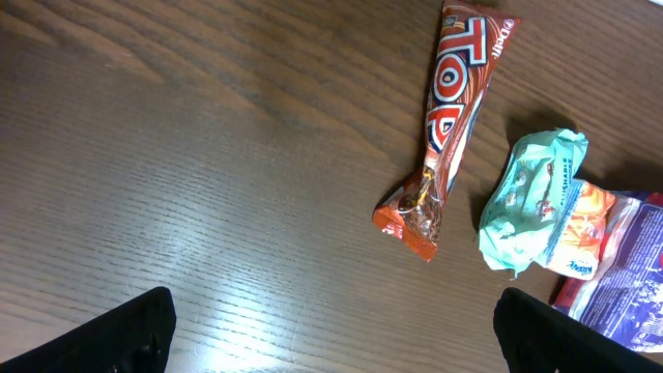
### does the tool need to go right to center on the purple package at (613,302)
yes

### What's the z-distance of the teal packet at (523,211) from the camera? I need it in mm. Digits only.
242

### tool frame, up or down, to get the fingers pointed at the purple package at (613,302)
down

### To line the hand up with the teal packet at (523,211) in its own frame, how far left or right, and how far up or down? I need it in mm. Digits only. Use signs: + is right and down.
137, 50

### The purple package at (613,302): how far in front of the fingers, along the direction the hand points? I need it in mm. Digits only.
131

